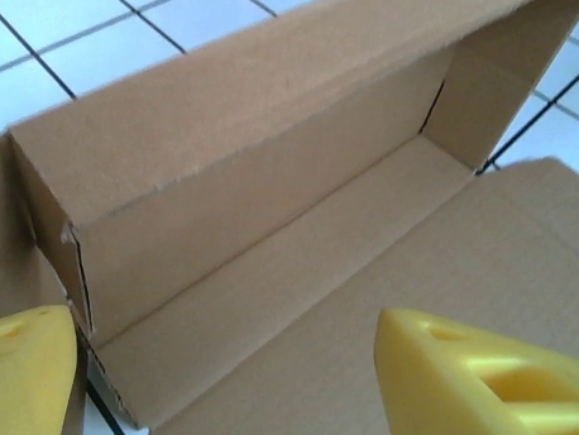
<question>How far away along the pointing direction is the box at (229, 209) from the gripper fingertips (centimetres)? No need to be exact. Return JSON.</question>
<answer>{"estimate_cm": 14}</answer>
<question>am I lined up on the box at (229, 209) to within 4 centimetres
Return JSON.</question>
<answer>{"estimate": false}</answer>
